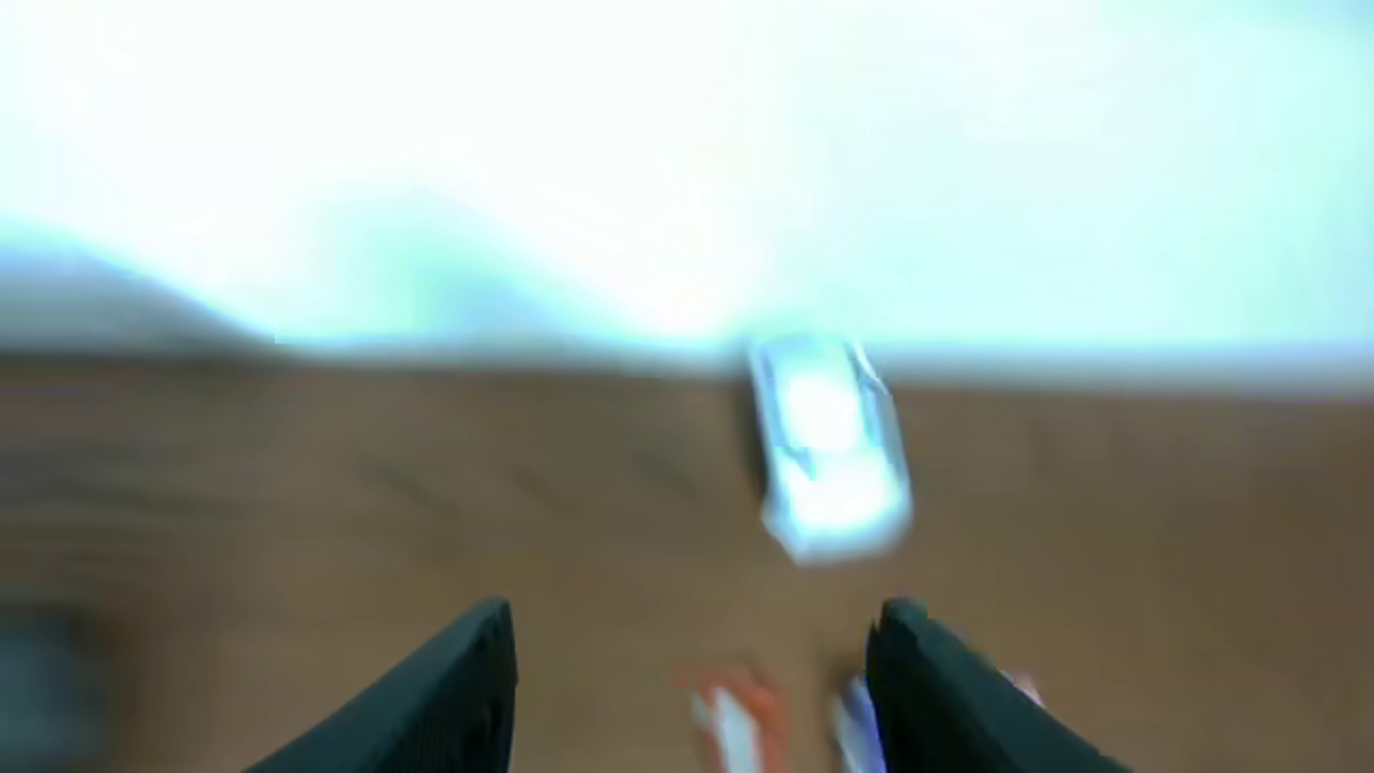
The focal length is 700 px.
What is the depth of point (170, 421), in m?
0.467
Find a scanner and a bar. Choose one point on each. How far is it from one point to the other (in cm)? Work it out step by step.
Scanner: pixel (827, 439), depth ~ 48.6 cm
Bar: pixel (735, 720), depth ~ 43.4 cm
Difference in the image plane ~ 18.5 cm
Depth difference = 48.6 - 43.4 = 5.2 cm
Straight-line distance = sqrt(difference in the image plane**2 + depth difference**2) = sqrt(18.5**2 + 5.2**2) = 19.2 cm
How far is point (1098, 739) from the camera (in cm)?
47.1
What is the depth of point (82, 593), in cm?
40.1
